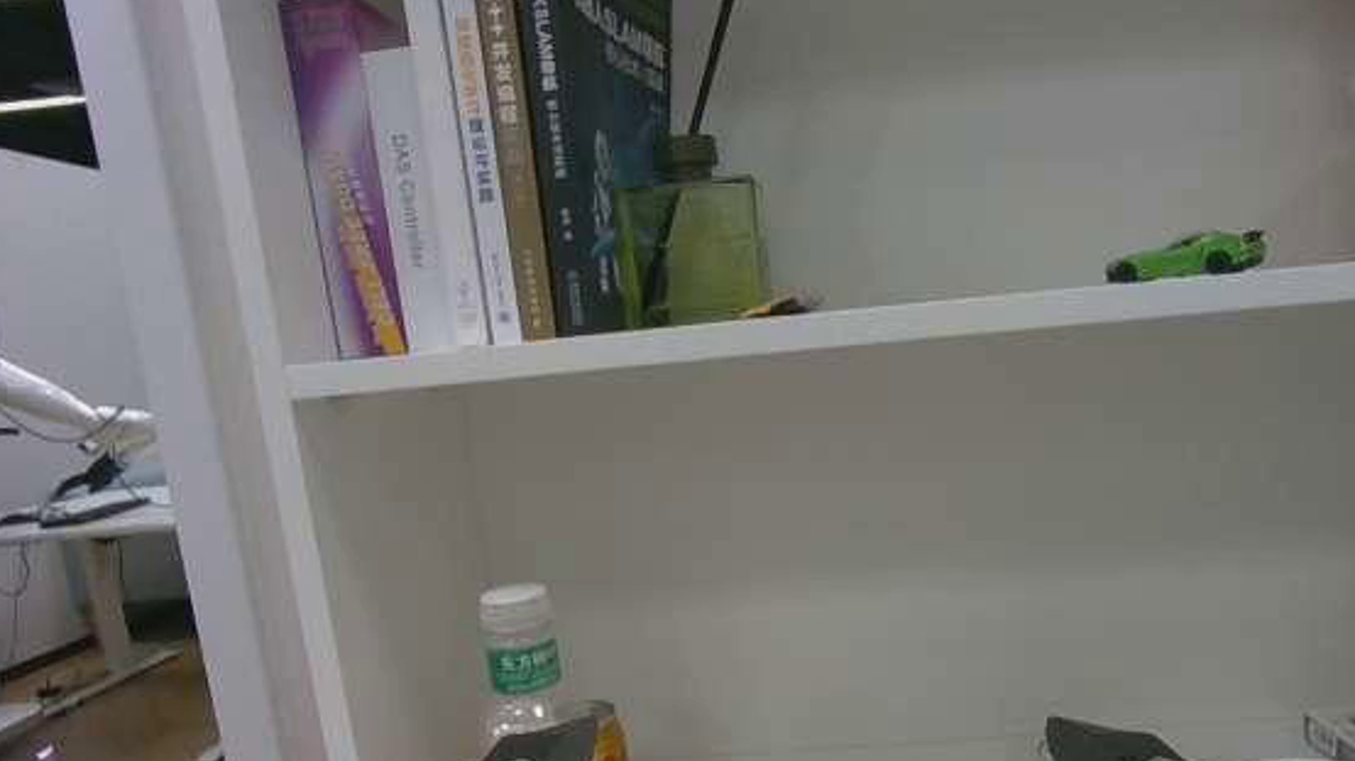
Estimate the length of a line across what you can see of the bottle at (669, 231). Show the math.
Real span ≈ 8.8 cm
Edges: (620, 237), (758, 221)
Span in the image = √((758 - 620)² + (237 - 221)²) = 139 px
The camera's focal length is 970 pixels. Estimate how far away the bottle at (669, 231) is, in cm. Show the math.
Distance = focal length · real span / span in the image = 970 · 8.8 / 139 = 61.4 cm
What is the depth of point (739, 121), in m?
0.705
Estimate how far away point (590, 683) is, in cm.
79.5
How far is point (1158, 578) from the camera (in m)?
0.749
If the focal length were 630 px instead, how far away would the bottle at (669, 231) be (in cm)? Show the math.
Distance = focal length · real span / span in the image = 630 · 8.8 / 139 = 39.9 cm
